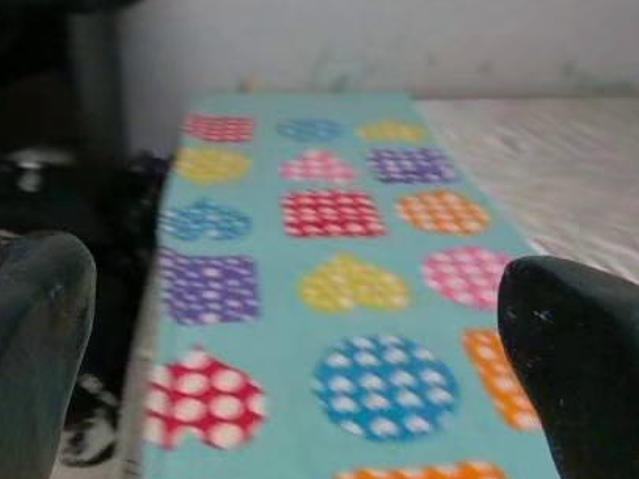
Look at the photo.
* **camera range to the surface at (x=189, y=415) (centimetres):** 53
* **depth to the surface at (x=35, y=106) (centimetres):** 95
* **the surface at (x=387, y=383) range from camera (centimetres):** 58
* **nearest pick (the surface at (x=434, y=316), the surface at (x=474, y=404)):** surface at (x=474, y=404)
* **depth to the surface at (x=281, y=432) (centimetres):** 52
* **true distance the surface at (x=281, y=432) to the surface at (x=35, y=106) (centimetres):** 69
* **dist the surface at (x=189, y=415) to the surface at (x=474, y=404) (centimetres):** 24
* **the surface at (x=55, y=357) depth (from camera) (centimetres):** 8
